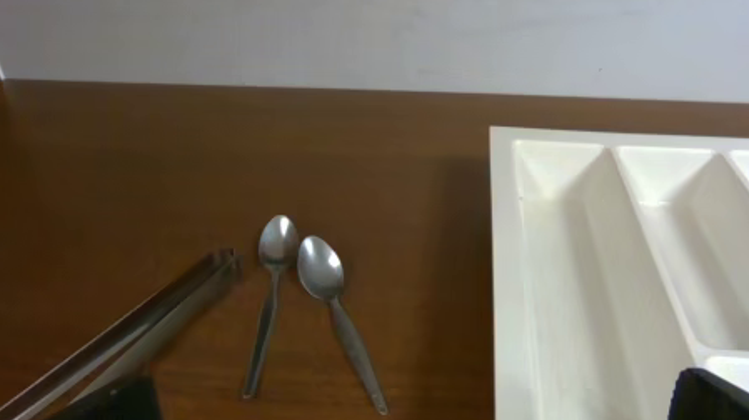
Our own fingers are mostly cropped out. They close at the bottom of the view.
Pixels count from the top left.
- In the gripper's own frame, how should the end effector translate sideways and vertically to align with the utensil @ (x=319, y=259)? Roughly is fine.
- The in-plane displacement from the gripper axis to the utensil @ (x=319, y=259) amounts to 3 inches to the left and 4 inches down.
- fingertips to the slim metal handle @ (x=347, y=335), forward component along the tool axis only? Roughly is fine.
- Approximately 7 inches.
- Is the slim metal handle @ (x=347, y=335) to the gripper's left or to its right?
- Easy: left.
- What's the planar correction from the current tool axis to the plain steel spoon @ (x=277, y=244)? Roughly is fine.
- It's 4 inches to the left and 5 inches down.
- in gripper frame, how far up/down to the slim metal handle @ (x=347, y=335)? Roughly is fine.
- The gripper's vertical error to the slim metal handle @ (x=347, y=335), expressed in its own frame, is 5 inches down.
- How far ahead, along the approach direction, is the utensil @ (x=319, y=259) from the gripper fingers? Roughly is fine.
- 9 inches along the approach axis.
